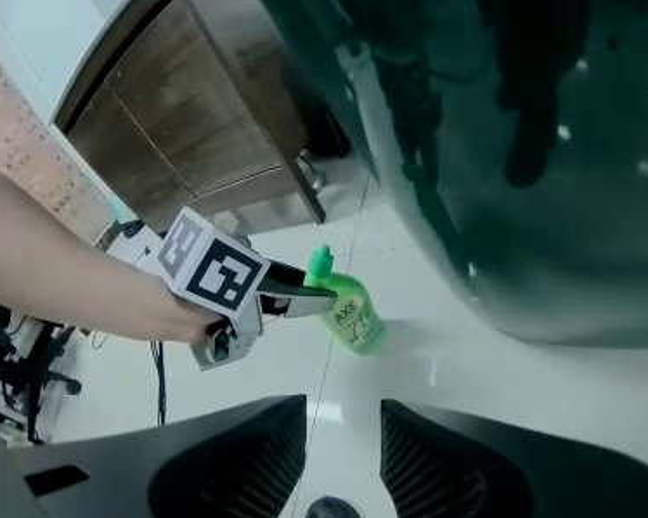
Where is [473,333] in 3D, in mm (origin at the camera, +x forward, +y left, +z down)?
(387, -252, 124)

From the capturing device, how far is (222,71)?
487mm

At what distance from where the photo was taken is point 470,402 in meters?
0.32

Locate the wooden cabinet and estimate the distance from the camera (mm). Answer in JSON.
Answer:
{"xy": [200, 90], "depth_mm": 528}

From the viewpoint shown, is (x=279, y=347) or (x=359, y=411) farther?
(x=279, y=347)

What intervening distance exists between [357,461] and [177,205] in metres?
0.92

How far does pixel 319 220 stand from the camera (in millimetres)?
774

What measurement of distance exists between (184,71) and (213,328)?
0.58 m

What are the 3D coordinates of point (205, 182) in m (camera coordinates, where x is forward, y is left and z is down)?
(0.755, 0.360, -0.232)

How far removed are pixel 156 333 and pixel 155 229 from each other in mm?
960

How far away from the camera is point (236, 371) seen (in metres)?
0.55

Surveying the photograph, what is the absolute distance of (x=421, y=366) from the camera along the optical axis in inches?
15.46

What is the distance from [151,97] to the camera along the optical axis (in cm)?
55.7

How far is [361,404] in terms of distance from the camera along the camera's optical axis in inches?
15.48

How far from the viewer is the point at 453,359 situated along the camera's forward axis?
376 mm

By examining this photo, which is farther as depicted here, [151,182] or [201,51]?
[151,182]

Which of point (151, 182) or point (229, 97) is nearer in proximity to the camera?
point (229, 97)

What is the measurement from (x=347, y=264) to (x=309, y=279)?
29.7 cm
